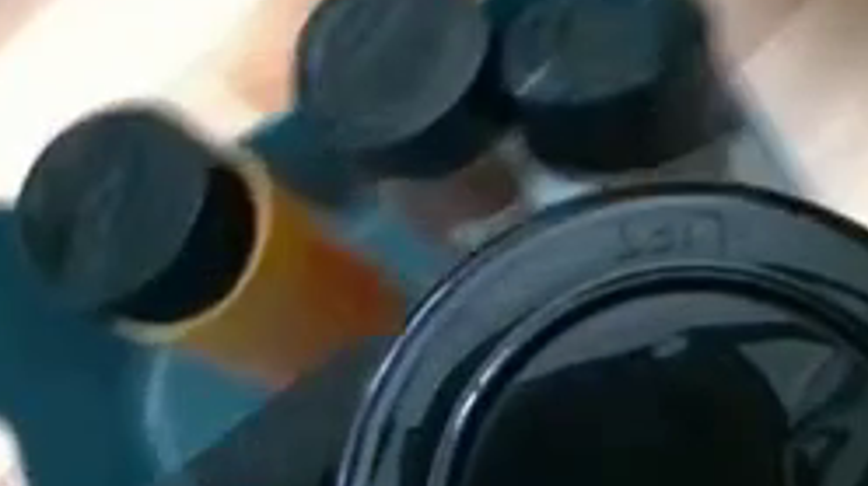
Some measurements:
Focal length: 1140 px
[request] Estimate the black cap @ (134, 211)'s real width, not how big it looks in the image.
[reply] I'd say 4.9 cm.
